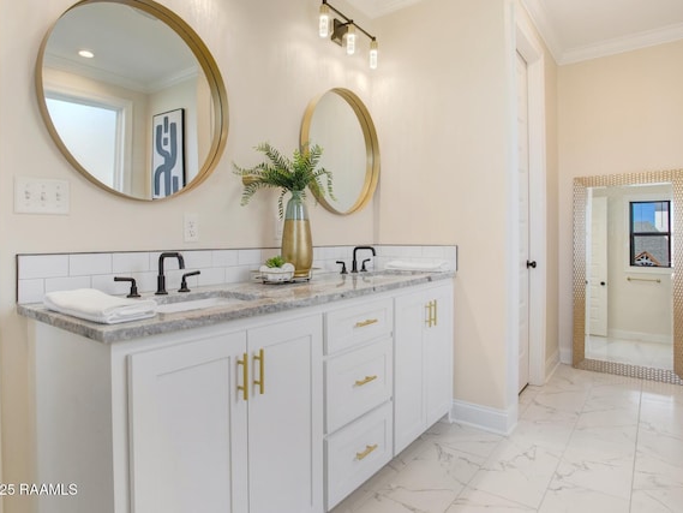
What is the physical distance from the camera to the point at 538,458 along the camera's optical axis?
2043mm

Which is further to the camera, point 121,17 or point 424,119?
point 424,119

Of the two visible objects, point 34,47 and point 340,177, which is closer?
point 34,47

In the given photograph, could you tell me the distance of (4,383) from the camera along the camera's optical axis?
4.19 feet

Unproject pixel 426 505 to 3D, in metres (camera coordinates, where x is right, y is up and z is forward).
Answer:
(0.35, -1.01, 1.70)

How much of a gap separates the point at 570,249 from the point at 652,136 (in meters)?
1.05

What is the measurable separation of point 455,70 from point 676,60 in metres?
2.05

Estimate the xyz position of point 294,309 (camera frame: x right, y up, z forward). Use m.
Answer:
(-0.15, -0.17, 1.39)

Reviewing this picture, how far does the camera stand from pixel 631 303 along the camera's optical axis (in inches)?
129

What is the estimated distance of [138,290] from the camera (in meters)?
1.57

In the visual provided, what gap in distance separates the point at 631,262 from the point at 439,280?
197 cm

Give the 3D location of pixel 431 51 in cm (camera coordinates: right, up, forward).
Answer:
(56, 126, 257)

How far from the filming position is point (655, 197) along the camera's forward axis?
3.18m

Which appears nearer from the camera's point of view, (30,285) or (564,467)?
(30,285)

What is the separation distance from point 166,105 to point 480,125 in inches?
64.9

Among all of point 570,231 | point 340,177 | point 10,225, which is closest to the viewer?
point 10,225

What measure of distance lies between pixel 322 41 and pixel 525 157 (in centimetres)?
165

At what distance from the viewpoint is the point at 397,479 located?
1.89 m

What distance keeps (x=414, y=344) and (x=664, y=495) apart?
1.18 metres

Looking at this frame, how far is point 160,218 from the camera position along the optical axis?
1.65 metres

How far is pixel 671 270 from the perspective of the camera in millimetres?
3121

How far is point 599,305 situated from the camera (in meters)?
3.41

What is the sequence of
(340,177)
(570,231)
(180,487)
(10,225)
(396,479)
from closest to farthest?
(180,487)
(10,225)
(396,479)
(340,177)
(570,231)
